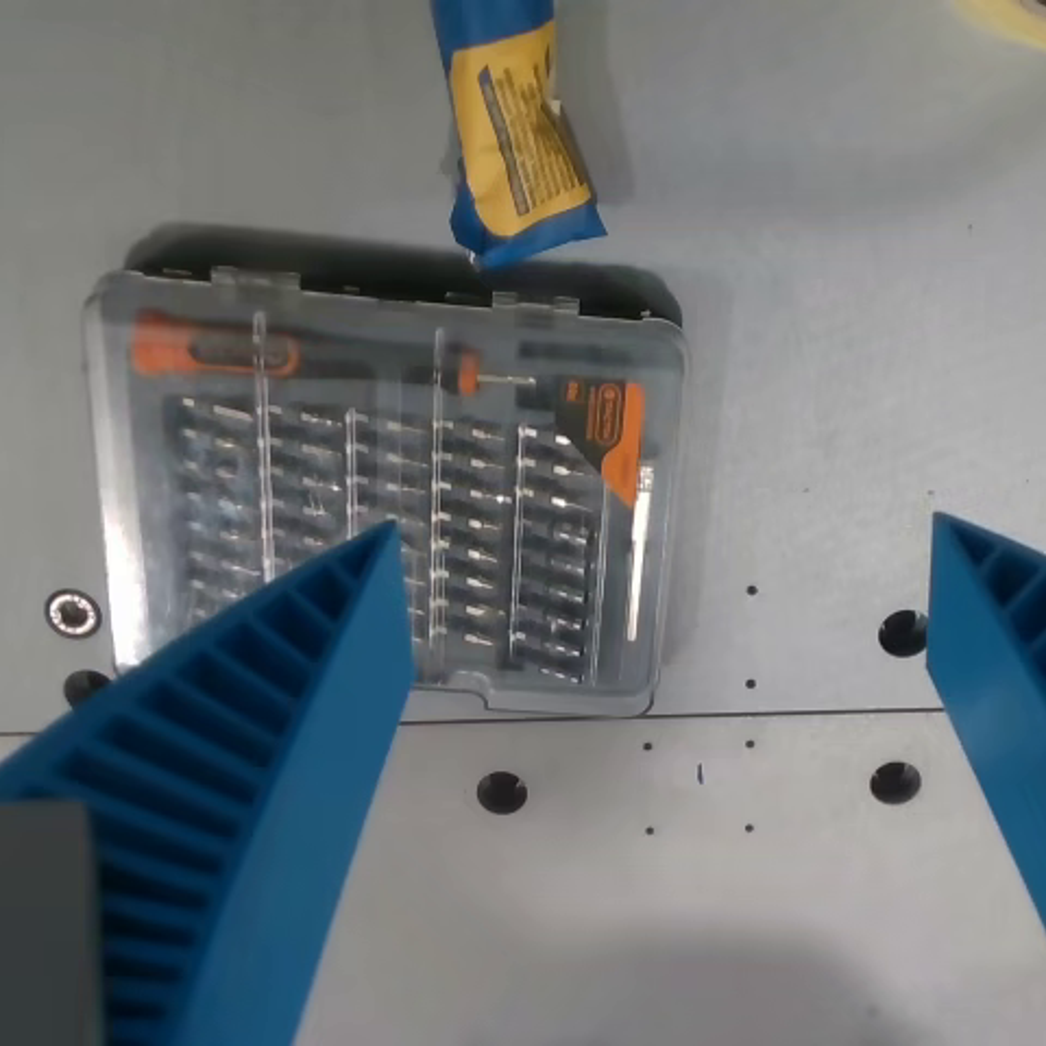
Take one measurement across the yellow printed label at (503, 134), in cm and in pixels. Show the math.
Real size ~ 2.7 cm
Edge pixels: (461, 144), (561, 122)
Size in the image = sqrt((561 - 461)**2 + (144 - 122)**2) = 102 px
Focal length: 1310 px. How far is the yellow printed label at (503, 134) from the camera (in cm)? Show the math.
Depth = focal length * real size / size in the image = 1310 * 2.7 / 102 = 34.7 cm
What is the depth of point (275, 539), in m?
0.40
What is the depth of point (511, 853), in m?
0.48
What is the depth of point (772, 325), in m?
0.40
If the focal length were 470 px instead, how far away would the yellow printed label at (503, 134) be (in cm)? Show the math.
Depth = focal length * real size / size in the image = 470 * 2.7 / 102 = 12.4 cm
